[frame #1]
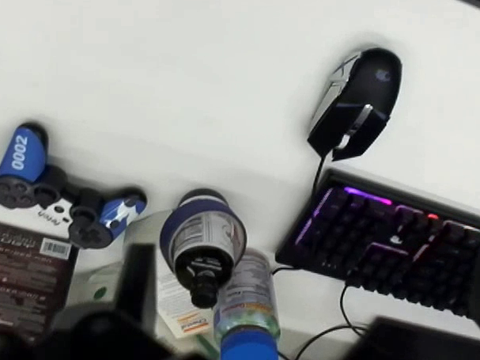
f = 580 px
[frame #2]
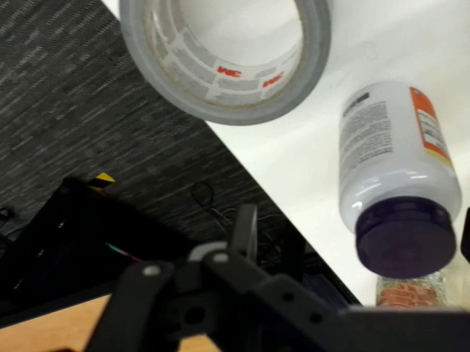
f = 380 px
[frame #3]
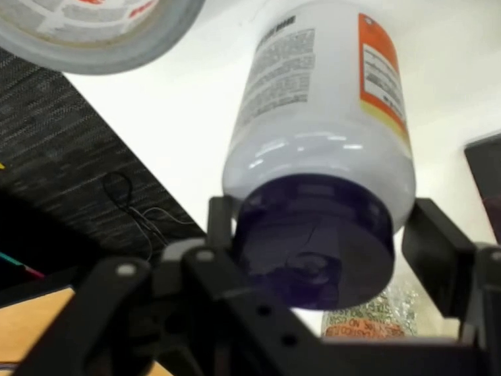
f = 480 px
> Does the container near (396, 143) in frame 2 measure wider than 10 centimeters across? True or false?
False
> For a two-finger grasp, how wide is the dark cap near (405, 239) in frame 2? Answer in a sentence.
The real-world width of the dark cap near (405, 239) in frame 2 is close to 4.4 centimeters.
